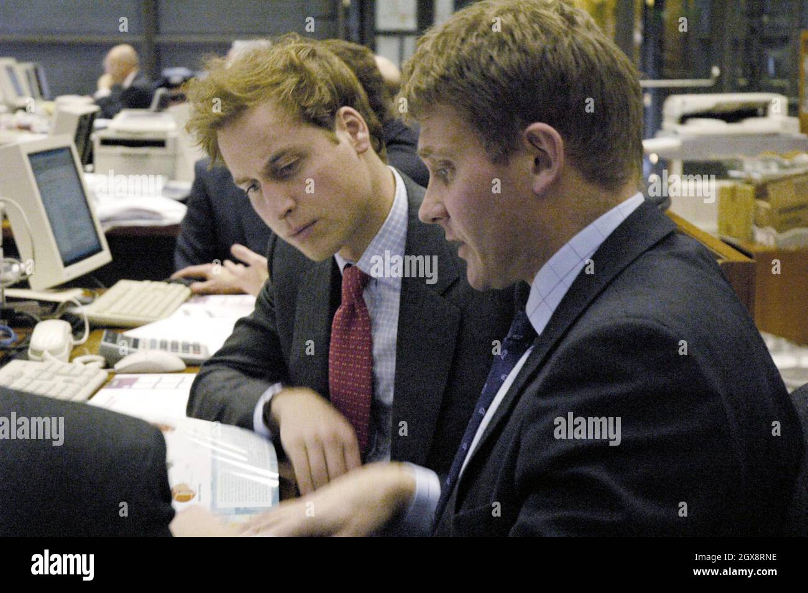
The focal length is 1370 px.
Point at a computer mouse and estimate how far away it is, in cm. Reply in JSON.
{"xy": [150, 362], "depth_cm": 192.4}
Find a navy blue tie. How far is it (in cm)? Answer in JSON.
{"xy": [488, 394], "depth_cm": 138.2}
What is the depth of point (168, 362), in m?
1.929
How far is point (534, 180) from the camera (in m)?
1.331
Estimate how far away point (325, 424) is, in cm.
161.1
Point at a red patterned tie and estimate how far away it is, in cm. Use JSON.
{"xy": [352, 355], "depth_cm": 169.5}
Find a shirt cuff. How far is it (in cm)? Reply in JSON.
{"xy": [422, 500], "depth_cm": 149.3}
